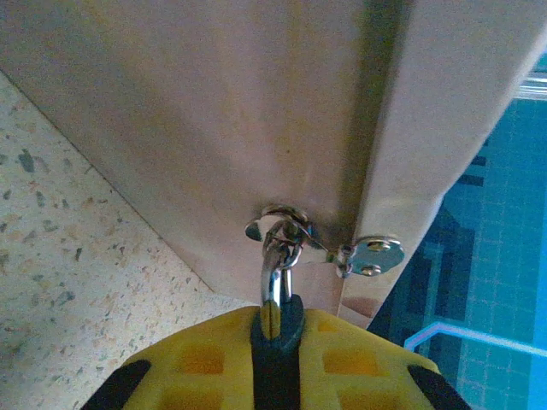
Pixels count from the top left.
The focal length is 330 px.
Tell me how far into the scene the tiny padlock near column 271, row 286 sits, measured from the camera. Answer in a sentence.
The depth of the tiny padlock near column 271, row 286 is 7.5cm.
What distance separates the hasp near column 295, row 235 from the camera? Answer in a sentence.
The hasp near column 295, row 235 is at a depth of 7.7cm.
how far behind pixel column 38, row 143, depth-wise, is pixel column 522, row 333? Answer in a sentence.
Pixel column 522, row 333 sits deeper in the scene than pixel column 38, row 143, by 51.0cm.
Please tell me the depth of pixel column 508, row 114 as seen from the camera. Answer in a sentence.
The z-distance from the camera to pixel column 508, row 114 is 67.4cm.
Please tell me the depth of pixel column 394, row 360 as seen from the camera. Answer in a sentence.
Relative to the camera, pixel column 394, row 360 sits at a depth of 6.3cm.
For the log: distance between the hasp near column 295, row 235 and the tiny padlock near column 271, row 286? Answer in a sentence.
The segment joining the hasp near column 295, row 235 and the tiny padlock near column 271, row 286 has a length of 1.3cm.
